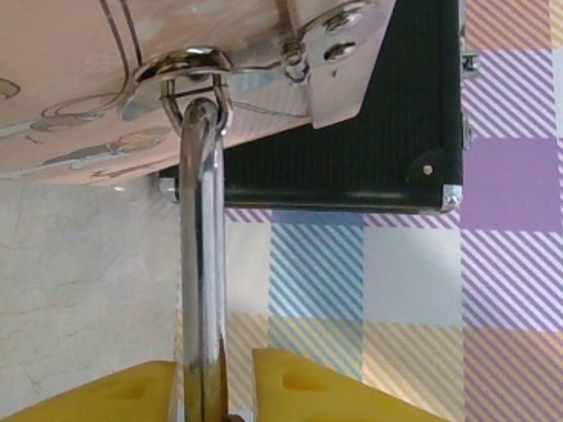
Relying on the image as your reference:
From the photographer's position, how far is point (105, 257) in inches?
13.72

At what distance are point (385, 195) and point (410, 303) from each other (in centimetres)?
20.6

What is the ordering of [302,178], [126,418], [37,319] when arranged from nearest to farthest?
[126,418]
[37,319]
[302,178]

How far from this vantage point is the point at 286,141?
413 mm

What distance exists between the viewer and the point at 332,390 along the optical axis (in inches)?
3.20

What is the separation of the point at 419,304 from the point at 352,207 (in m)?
0.202

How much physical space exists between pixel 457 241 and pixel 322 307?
0.455 ft

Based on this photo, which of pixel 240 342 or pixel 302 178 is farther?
pixel 240 342

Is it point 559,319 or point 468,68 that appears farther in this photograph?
point 559,319

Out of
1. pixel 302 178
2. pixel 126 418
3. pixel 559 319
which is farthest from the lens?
pixel 559 319

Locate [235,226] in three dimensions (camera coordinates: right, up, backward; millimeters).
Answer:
(-46, -15, -598)

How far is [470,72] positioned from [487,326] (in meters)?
0.251

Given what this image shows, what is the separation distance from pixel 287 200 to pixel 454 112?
0.124 meters

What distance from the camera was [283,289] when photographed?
58.9 centimetres

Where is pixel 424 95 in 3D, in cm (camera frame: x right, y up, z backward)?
(9.4, 7.7, -40.8)

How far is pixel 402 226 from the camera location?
23.19 inches

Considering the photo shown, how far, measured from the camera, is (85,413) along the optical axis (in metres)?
0.072

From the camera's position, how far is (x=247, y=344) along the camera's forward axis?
0.584 metres

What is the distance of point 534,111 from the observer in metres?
0.593

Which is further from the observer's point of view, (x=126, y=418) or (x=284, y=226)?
(x=284, y=226)

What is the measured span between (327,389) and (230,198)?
1.132ft

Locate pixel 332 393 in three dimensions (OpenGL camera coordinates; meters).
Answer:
(0.006, -0.023, -0.080)

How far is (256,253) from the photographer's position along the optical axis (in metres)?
0.594
